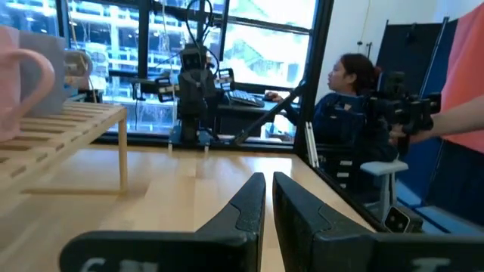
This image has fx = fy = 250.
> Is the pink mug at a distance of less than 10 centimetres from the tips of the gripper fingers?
No
